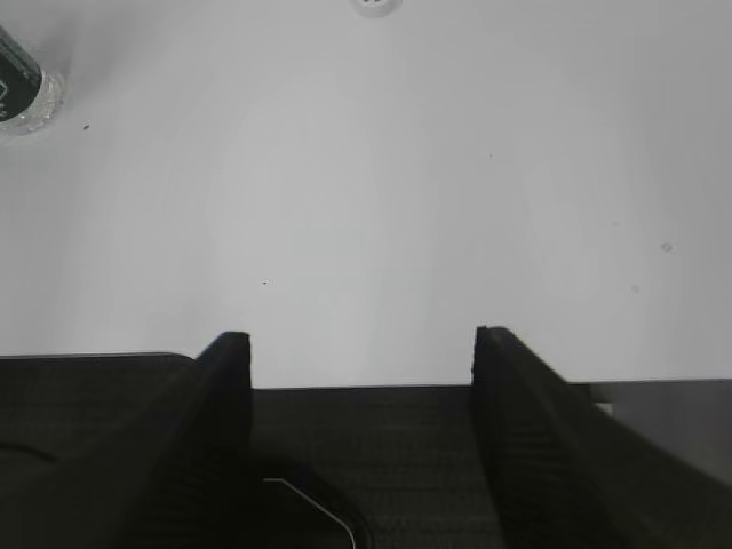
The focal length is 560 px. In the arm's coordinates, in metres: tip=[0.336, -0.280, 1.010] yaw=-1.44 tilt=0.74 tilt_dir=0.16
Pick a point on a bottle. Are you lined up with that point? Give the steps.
Bottle: at (31, 92)
Spot straight below the gripper: (369, 411)
Offset right in the image ≈ -0.222 m
Offset up in the image ≈ 0.208 m
Image right, in the arm's axes = (cos(yaw), sin(yaw)) = (cos(-1.44), sin(-1.44)) = (0.130, -0.991)
Image up, in the arm's axes = (-sin(yaw), cos(yaw)) = (0.991, 0.130)
Move = offset right · image right + offset up · image up = -0.222 · (0.130, -0.991) + 0.208 · (0.991, 0.130) = (0.177, 0.247) m
Target = tip + move = (0.336, -0.280) + (0.177, 0.247) = (0.513, -0.033) m
Length of the move = √(0.177² + 0.247²) = 0.304 m
Lined up (within 0.02 m)? 0.304 ≥ 0.02, so no
